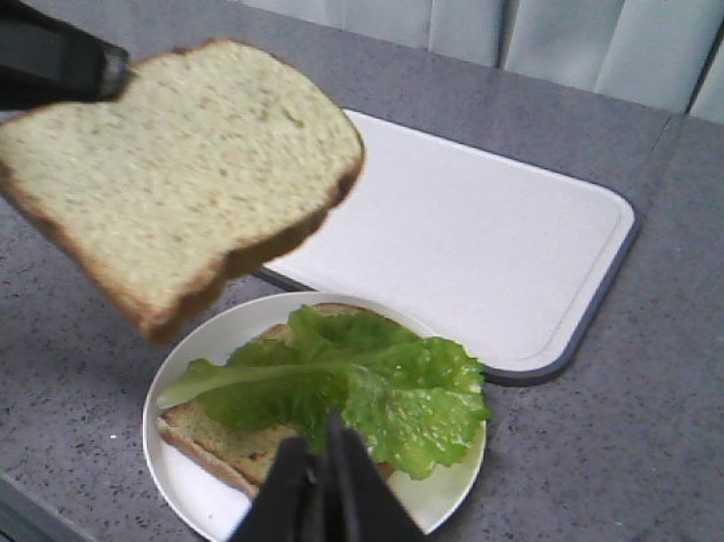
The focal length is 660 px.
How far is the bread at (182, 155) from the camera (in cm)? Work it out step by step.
True size ≈ 12.5 cm
Edge pixels: (60, 245), (297, 71)
Apparent size = sqrt((297 - 60)^2 + (245 - 71)^2) = 294 px
Depth = focal length * true size / apparent size = 660 * 12.5 / 294 = 28.1 cm
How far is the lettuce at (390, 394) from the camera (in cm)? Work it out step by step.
True size ≈ 14.1 cm
Edge pixels: (234, 352), (484, 420)
Apparent size = sqrt((484 - 234)^2 + (420 - 352)^2) = 259 px
Depth = focal length * true size / apparent size = 660 * 14.1 / 259 = 35.9 cm
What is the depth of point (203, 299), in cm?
25.0
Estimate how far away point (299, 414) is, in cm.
34.2
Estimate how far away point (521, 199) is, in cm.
53.6
